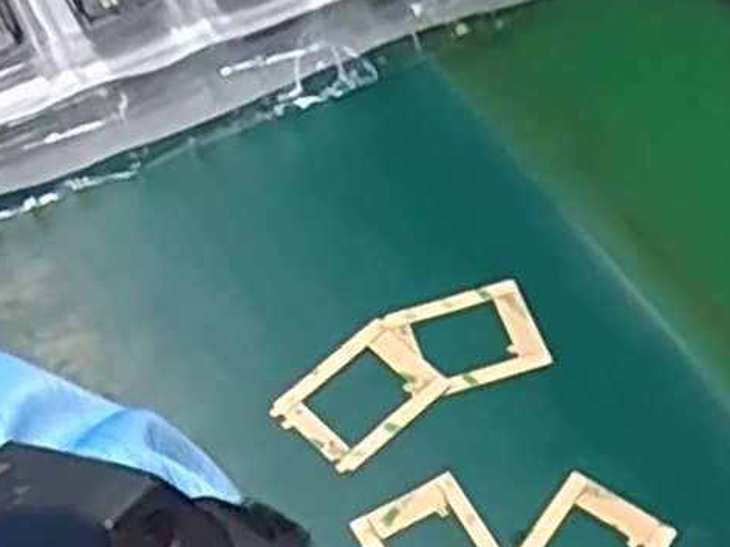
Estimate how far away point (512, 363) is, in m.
0.43
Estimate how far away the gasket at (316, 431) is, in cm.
42.5
